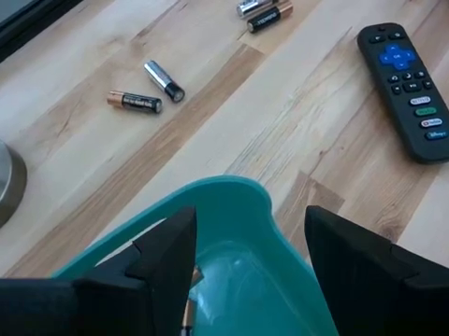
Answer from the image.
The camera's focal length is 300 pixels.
Input: Along the image's horizontal, which way should someone push the copper-topped Duracell battery at pixel 126,101 to move it toward the black remote, left or right?
(A) right (B) left
Output: A
Input: Would taping a card over the right half of the image leave the black remote mostly uncovered?
(A) yes (B) no
Output: B
